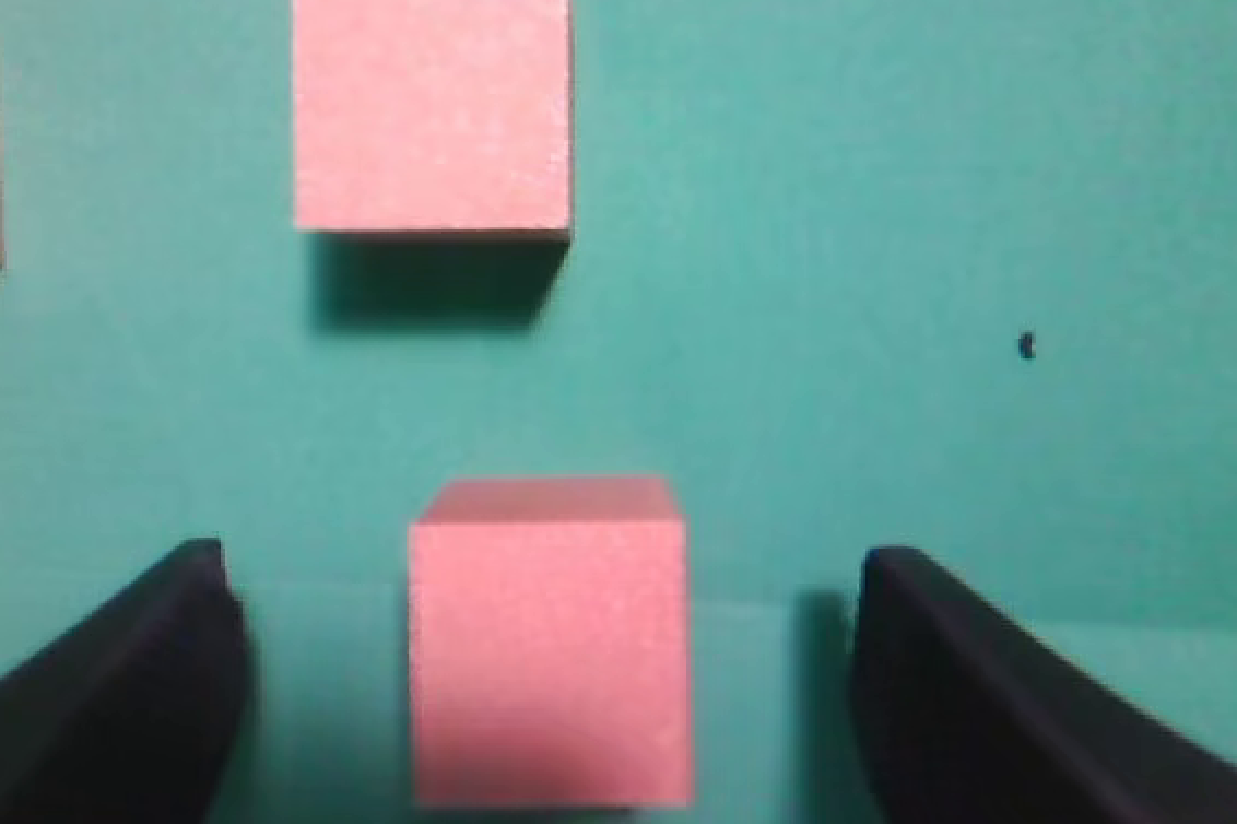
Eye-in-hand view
Query: Could you tell me the width of the matte pink cube at (547, 637)? Tell me briefly.
Result: About 30 millimetres across.
Query: How do the matte pink cube at (547, 637) and the smooth teal table at (897, 143) compare, which is closer to the camera? Tell me briefly.
Result: the matte pink cube
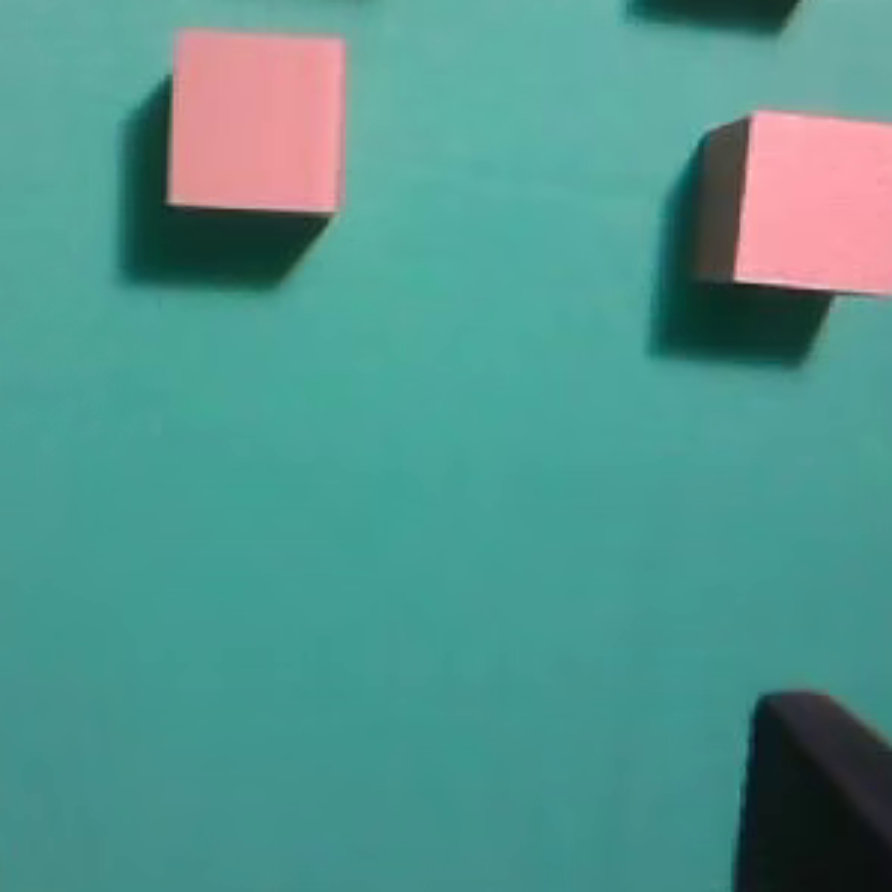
Query: Could you tell me the width of the cubes at (255, 120)? Tell me briefly.
Result: About 30 millimetres across.
